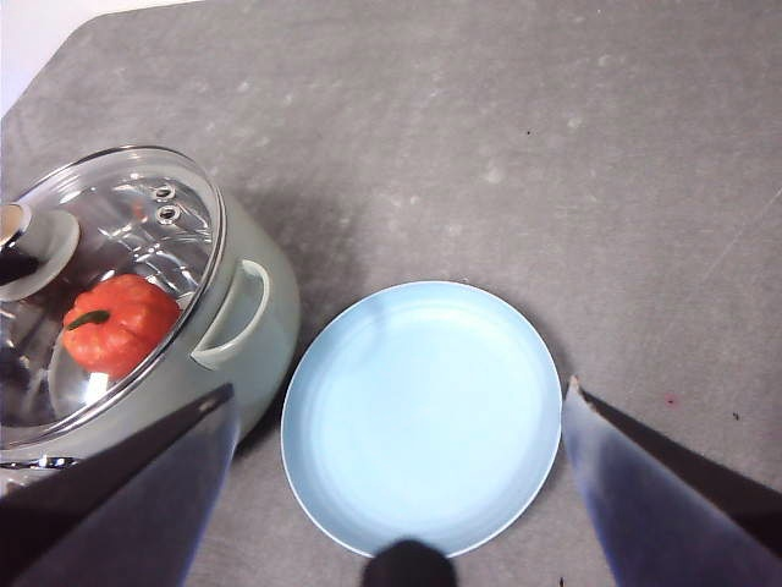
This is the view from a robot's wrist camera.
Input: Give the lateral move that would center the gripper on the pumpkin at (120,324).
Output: 19.6cm to the left, roughly.
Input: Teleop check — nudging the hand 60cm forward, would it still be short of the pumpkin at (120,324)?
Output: No.
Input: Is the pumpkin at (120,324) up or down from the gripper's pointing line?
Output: Move down.
